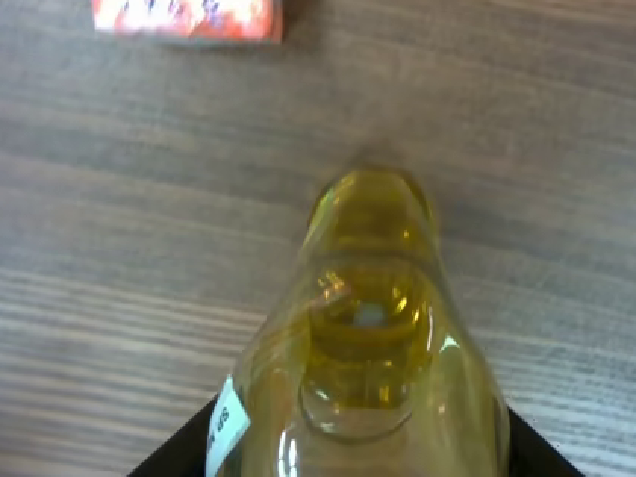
(1) What's the camera depth reading for pixel column 218, row 21? Answer in centimetres. No need to be exact. Use a full sentence.
Solution: As far as I can tell, pixel column 218, row 21 is 15 centimetres from the camera.
(2) How far back from the lens is pixel column 350, row 21? Answer in centimetres. No need to be exact. Use a full sentence.
Solution: In this image, the depth of pixel column 350, row 21 is roughly 17 centimetres.
(3) How far is pixel column 350, row 21 to pixel column 26, row 87? Answer in centimetres. No need to be exact. Use a full sentence.
Solution: In the real scene, pixel column 350, row 21 and pixel column 26, row 87 are separated by 12 centimetres, point to point.
(4) From where this photo was taken, how far away is pixel column 597, row 61? Answer in centimetres. No need to be exact. Use a full sentence.
Solution: The range from the camera to pixel column 597, row 61 is 16 centimetres.
(5) How far off is pixel column 26, row 87 from whoever took this picture? Answer in centimetres. No need to be exact. Tell me briefly.
Solution: Pixel column 26, row 87 sits 19 centimetres from the camera.
(6) Say the depth of pixel column 64, row 97. Answer in centimetres. No need to be exact. Tell me briefly.
Solution: The depth of pixel column 64, row 97 is 19 centimetres.
